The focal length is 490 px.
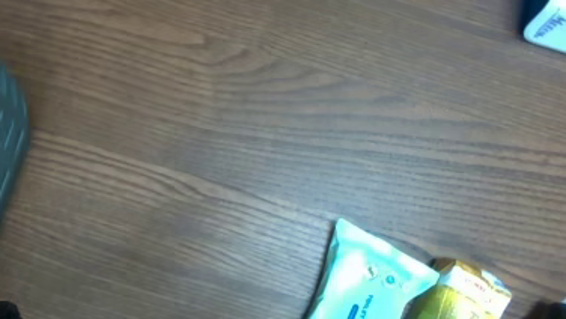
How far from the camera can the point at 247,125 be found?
16.47 inches

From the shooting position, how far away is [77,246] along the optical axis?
383 millimetres

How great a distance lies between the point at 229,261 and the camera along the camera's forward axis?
1.291ft

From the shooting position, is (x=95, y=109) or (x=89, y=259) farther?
(x=95, y=109)

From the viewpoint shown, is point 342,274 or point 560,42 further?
point 560,42

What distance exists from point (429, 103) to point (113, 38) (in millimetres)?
285

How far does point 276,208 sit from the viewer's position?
406 millimetres

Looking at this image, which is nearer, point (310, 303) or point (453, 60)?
point (310, 303)

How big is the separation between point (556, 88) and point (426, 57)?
0.127 m

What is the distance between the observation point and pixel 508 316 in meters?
0.409

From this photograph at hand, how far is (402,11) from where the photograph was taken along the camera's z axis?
1.505 feet

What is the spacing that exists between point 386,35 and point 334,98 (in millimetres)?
80

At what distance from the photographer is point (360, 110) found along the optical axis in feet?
1.421

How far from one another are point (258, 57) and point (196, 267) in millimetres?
187

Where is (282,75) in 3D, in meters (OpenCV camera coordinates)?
(-0.001, -0.074, 0.431)

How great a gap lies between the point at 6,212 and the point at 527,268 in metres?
0.433

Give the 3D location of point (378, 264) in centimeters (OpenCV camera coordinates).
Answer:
(7.4, 8.1, 38.3)

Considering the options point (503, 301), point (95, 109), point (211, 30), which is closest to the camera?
point (503, 301)

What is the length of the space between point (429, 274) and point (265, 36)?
244mm

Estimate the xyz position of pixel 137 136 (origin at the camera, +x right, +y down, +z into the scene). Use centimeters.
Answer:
(-12.1, -1.9, 40.6)

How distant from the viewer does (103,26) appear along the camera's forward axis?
1.385 ft

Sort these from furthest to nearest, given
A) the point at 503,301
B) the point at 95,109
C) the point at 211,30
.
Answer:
the point at 211,30
the point at 95,109
the point at 503,301

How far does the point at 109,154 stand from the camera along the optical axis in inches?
15.75
